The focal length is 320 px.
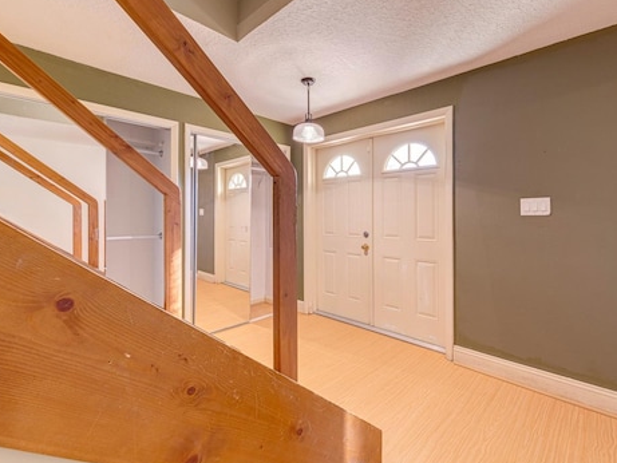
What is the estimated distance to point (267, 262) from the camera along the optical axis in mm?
3709

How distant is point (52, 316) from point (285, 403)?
592 mm

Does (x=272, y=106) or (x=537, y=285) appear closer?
(x=537, y=285)

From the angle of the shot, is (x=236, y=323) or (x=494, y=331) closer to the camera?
(x=494, y=331)

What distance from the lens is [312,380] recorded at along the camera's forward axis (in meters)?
2.31

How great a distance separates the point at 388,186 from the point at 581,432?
215 cm

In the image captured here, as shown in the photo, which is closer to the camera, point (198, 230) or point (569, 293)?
point (569, 293)

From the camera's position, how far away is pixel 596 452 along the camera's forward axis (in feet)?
5.19

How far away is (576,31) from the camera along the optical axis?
70.5 inches

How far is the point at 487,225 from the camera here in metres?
2.31

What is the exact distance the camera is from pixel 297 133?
8.19 feet

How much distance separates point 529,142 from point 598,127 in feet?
1.19

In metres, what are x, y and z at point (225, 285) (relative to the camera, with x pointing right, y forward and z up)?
(-0.98, 3.90, -0.63)

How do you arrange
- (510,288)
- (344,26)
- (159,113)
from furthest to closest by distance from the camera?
(159,113) → (510,288) → (344,26)

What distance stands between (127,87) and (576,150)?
10.8 ft

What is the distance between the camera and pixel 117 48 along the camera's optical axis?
2.11 metres

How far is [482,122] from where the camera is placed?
2.29 m

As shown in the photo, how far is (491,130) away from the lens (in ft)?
7.36

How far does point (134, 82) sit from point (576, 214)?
3.38 metres

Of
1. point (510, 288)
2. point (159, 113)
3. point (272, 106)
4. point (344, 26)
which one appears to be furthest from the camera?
point (272, 106)

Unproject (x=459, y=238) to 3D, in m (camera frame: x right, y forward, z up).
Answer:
(1.22, 2.49, -0.05)

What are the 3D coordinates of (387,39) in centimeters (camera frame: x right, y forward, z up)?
(51, 193, 124)

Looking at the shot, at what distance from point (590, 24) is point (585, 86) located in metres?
0.35
